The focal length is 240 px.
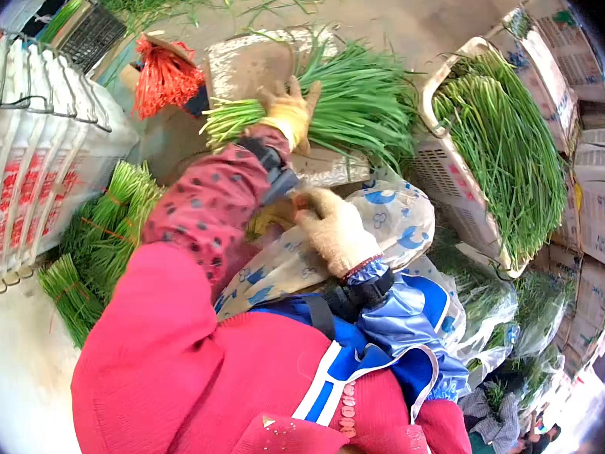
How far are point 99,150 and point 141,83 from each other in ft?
0.928

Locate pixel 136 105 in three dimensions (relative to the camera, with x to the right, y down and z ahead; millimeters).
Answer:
(-489, -370, 509)

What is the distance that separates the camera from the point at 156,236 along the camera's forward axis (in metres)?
0.202

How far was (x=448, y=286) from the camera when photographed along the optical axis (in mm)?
570

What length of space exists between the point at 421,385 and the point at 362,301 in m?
0.142

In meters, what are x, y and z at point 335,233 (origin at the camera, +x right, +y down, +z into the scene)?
(0.043, 0.009, 0.301)

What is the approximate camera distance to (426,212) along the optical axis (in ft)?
1.211

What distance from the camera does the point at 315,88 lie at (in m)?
0.392

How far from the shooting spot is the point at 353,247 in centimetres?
30.4

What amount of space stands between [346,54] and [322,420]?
2.175 ft

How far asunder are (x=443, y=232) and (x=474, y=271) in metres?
0.247

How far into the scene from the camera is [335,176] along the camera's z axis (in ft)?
1.719

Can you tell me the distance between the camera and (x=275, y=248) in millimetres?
431

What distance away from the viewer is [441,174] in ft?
2.000

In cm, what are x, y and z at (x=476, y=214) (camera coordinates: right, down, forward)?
(51.9, -3.8, 56.2)

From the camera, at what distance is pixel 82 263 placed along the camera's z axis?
600 millimetres

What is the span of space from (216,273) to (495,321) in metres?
0.729
